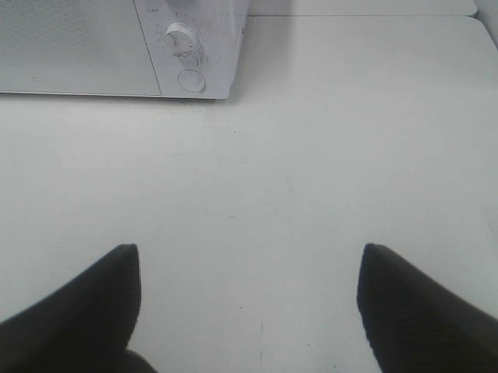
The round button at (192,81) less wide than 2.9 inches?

Yes.

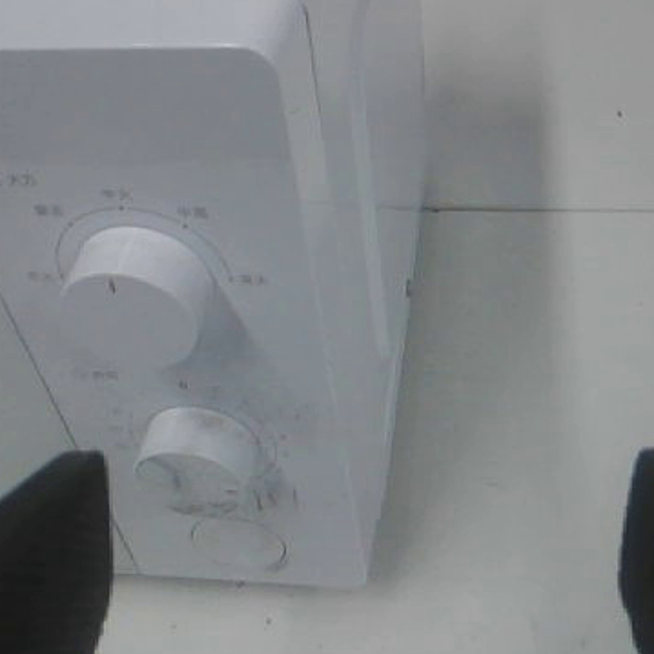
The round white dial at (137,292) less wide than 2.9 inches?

Yes.

